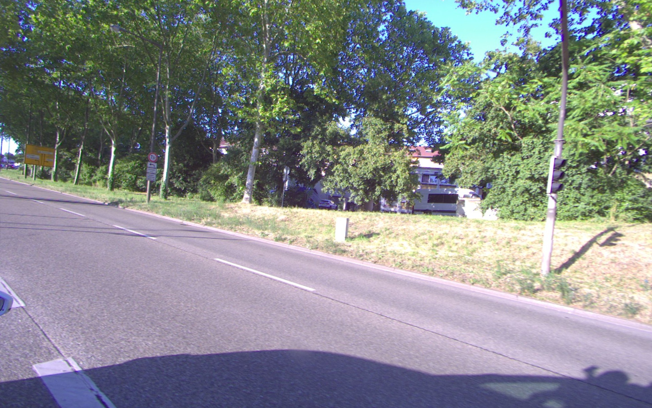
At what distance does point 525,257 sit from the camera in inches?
400

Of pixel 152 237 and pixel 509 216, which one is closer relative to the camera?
pixel 152 237

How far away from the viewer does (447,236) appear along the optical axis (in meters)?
12.2

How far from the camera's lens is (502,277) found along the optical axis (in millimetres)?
8432

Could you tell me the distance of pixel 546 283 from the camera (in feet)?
24.8

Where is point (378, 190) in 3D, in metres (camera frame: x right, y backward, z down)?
(3.22, -21.37, -1.36)

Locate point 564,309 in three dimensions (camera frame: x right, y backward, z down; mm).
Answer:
(4868, -6883, 1900)

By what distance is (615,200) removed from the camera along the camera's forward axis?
557 inches

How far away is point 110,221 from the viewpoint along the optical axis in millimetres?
12692

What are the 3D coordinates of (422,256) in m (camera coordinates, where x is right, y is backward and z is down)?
(2.94, -10.31, 1.28)

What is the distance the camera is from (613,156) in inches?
556

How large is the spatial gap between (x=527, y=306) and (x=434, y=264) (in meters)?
2.78

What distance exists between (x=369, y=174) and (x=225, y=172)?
1628 centimetres

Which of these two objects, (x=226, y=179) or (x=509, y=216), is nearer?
(x=509, y=216)

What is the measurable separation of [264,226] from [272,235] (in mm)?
1546

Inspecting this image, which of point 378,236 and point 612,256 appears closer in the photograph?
point 612,256

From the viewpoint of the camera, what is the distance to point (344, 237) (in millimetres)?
12112

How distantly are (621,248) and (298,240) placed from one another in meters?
10.0

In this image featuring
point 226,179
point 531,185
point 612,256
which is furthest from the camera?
point 226,179

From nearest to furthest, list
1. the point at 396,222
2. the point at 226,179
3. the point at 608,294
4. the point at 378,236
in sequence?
the point at 608,294
the point at 378,236
the point at 396,222
the point at 226,179

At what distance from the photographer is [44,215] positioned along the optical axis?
12141 millimetres

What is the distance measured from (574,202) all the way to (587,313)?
1071 centimetres

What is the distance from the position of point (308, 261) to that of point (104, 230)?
21.0 ft
